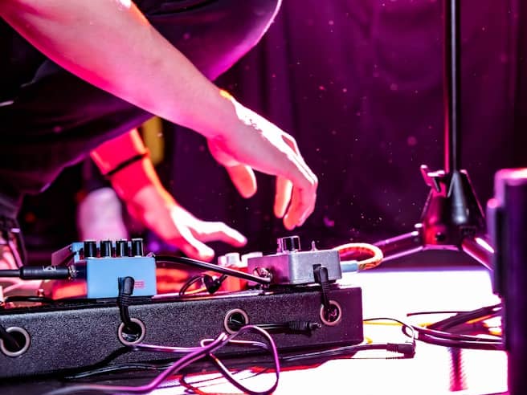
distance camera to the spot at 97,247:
1.10 metres
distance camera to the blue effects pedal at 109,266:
1.09 metres
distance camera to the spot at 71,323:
1.05 metres
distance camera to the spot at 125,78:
1.28 metres
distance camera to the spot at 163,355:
1.08 metres
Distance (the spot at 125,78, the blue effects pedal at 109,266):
0.30 metres
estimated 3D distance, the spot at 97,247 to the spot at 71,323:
0.10 metres
